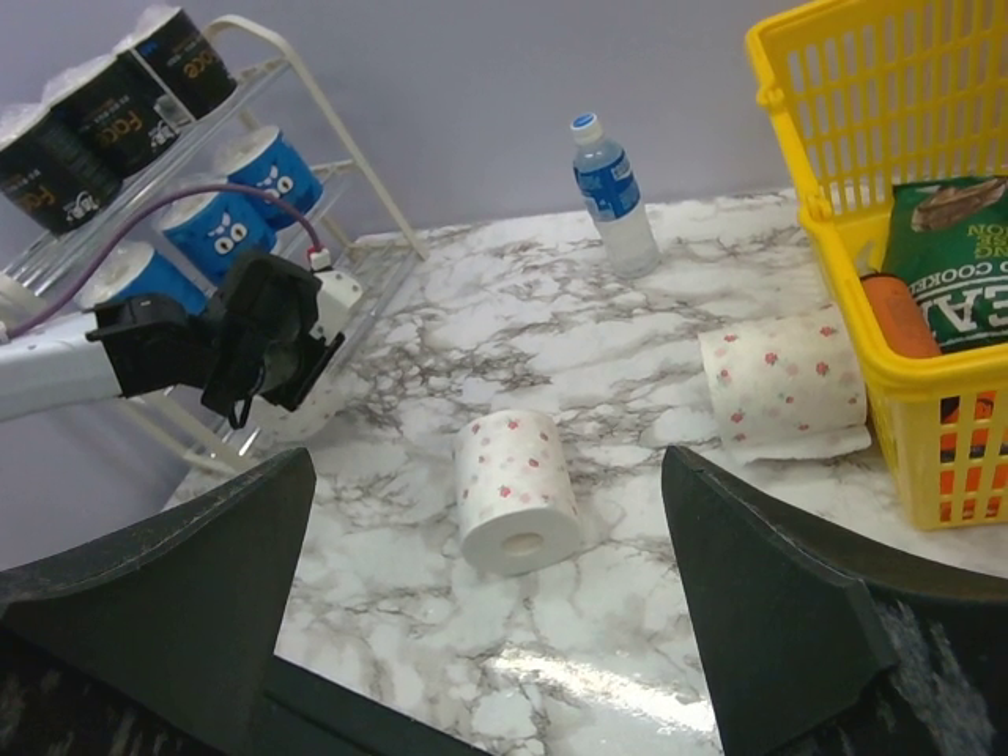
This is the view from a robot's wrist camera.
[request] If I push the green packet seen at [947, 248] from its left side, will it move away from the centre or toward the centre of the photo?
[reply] Away from the centre
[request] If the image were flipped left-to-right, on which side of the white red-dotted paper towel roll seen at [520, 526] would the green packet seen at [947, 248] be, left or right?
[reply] Left
